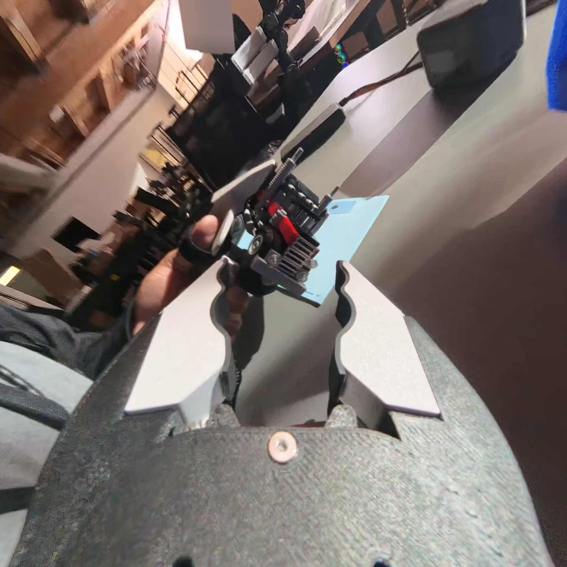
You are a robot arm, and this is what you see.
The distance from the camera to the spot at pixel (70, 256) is 5.0 m.
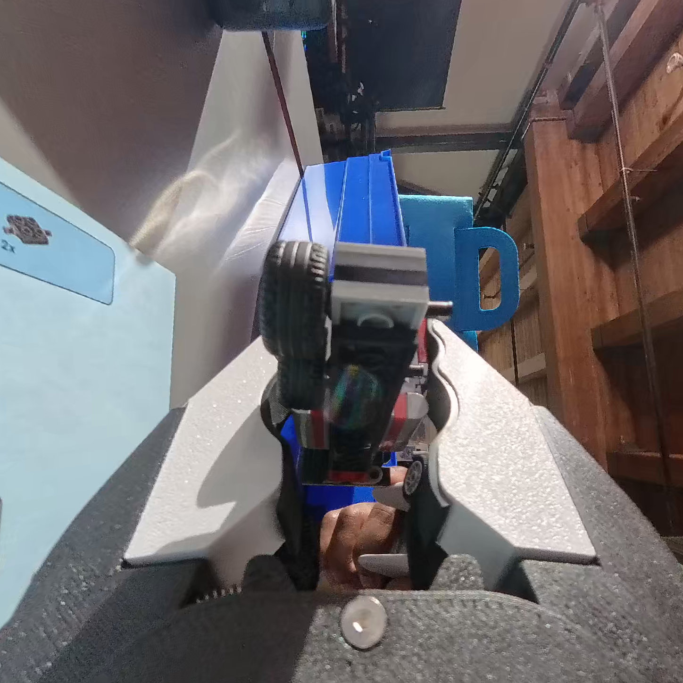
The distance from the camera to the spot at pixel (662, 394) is 3.2 m.
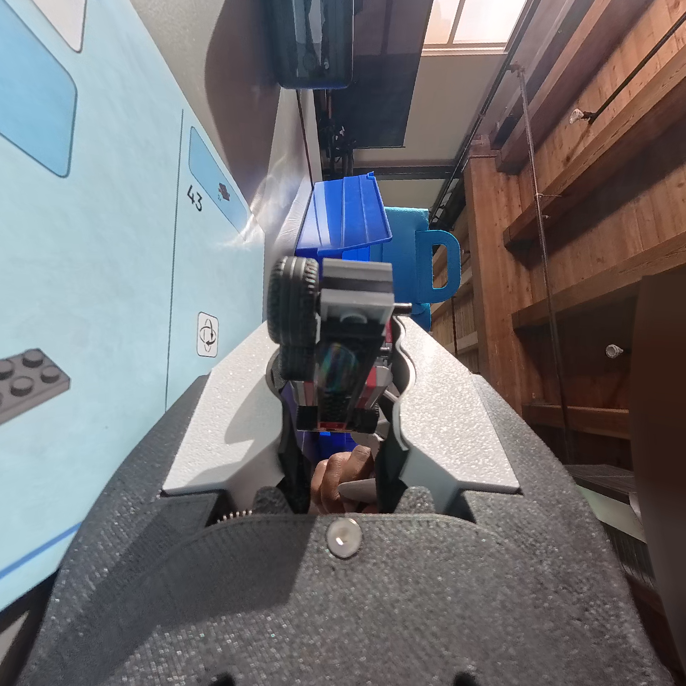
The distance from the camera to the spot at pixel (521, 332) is 4.0 m.
